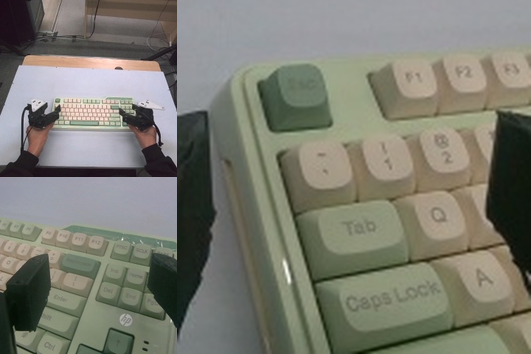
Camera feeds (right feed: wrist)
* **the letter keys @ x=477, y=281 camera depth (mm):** 136
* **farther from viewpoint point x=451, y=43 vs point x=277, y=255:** point x=451, y=43
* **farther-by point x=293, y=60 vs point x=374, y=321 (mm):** 90
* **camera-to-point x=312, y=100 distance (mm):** 149
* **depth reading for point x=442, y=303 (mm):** 130
